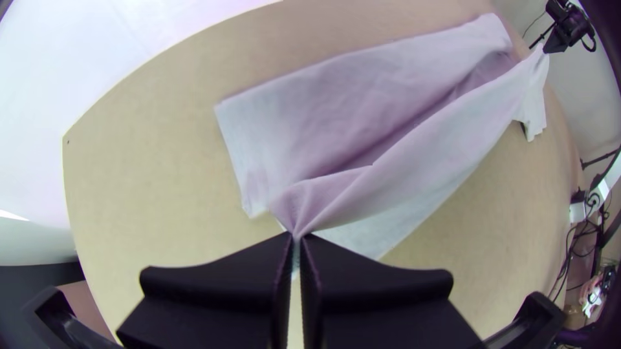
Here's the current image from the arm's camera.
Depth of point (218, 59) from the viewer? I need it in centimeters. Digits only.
24
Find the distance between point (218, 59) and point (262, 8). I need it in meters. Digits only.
0.12
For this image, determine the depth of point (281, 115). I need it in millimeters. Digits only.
228
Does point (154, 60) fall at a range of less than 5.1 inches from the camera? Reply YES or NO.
NO.
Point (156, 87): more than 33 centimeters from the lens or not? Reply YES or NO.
NO.
